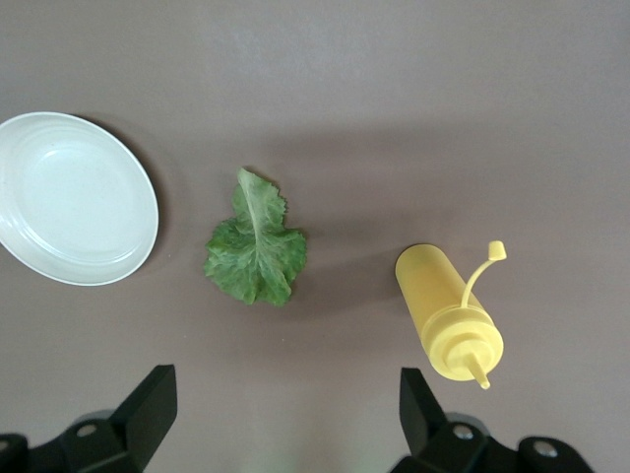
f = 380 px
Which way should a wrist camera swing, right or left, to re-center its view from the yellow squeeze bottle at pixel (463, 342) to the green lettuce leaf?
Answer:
Left
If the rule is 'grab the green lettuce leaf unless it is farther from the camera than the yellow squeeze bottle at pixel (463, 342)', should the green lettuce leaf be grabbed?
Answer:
No
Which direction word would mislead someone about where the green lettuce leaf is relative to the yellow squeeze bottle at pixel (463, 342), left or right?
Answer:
Right
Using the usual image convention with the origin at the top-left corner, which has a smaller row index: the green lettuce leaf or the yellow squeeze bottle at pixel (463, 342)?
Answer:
The green lettuce leaf
